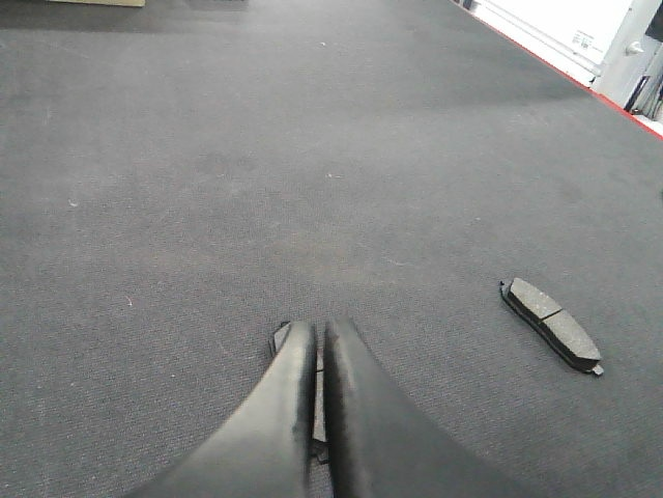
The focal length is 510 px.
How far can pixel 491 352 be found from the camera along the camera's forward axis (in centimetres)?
41.4

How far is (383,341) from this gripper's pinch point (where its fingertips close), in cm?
29.7

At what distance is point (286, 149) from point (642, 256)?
43.2 cm

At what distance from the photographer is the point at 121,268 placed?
44.3 cm

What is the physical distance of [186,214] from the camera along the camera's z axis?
20.10 inches

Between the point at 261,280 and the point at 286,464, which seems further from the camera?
the point at 261,280

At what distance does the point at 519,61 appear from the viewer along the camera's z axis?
1.028 m

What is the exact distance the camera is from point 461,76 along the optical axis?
0.918 m

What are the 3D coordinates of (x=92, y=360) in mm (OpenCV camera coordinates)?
(-162, 97, 371)

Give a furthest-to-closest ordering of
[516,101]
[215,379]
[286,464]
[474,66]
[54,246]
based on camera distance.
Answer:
[474,66] > [516,101] > [54,246] > [215,379] > [286,464]

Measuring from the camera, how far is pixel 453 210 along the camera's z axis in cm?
59.6

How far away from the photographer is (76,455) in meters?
0.321

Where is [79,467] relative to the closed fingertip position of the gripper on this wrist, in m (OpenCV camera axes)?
(-0.147, 0.118, 0.196)

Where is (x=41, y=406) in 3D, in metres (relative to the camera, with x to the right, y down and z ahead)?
(-0.182, 0.119, 0.340)

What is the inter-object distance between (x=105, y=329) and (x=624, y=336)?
461 millimetres

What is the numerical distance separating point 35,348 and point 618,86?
1134mm

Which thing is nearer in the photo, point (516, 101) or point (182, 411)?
point (182, 411)

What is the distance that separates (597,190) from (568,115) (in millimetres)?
230

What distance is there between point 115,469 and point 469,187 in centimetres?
49.1

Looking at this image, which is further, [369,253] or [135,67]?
[135,67]

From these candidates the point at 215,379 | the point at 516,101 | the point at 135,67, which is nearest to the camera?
the point at 215,379

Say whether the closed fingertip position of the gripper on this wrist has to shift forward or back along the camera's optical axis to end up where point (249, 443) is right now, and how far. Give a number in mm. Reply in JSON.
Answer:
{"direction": "back", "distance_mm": 51}

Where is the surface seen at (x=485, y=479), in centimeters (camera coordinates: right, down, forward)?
(1.8, 2.7, 5.4)

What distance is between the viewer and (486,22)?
47.92 inches

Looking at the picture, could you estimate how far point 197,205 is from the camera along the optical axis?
52.3cm

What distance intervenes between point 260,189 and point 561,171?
42.6cm

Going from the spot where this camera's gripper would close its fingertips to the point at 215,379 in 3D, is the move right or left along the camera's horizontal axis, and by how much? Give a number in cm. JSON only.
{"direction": "left", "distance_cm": 6.9}
